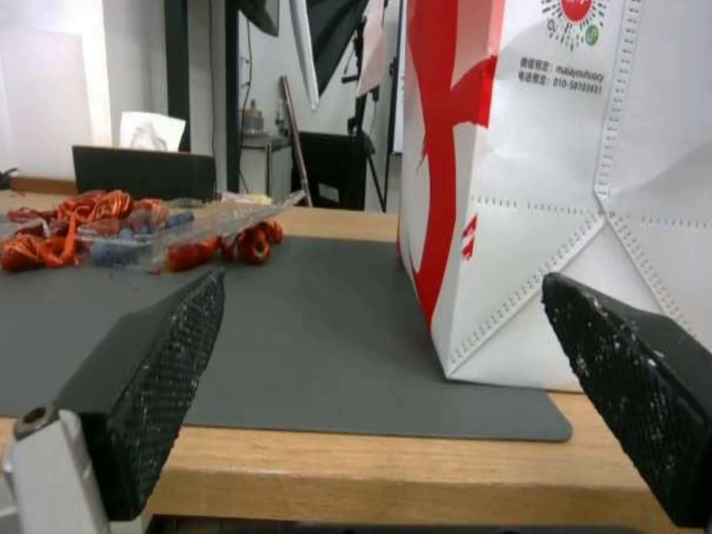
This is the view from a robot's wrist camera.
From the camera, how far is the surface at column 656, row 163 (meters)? around 0.25 m
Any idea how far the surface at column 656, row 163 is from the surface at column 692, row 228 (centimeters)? around 4 cm
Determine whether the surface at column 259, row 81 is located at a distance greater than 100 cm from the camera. yes
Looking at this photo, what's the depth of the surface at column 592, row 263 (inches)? around 10 in
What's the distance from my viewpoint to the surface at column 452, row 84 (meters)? around 0.27 m
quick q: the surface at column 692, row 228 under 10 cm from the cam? no
